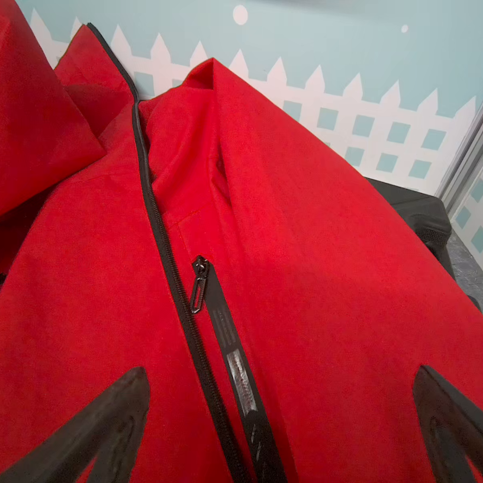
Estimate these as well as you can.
remaining fingertip advance to the zipper slider? Roughly is fine.
About 4 in.
Is it a move to the right to line the TCP up with the zipper slider? Yes or no?
No.
Relative to where the hand is now, is the zip at (221, 423) left or right?
Left.
Work out how far the zip at (221, 423) is from the camera's viewpoint. Roughly is fine.
About 6 in.
